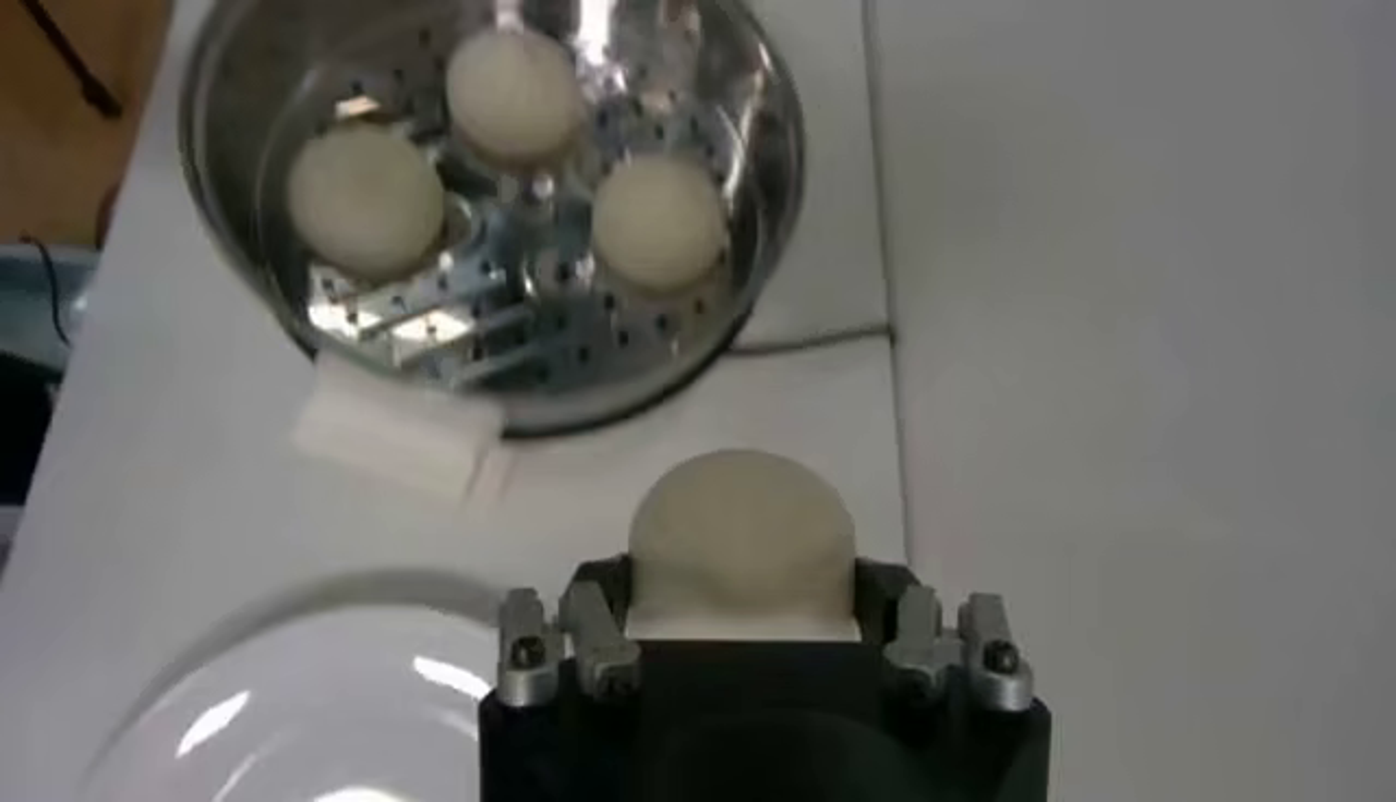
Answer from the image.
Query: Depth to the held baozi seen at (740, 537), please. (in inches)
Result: 8.8 inches
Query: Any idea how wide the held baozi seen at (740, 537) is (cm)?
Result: 7.0 centimetres
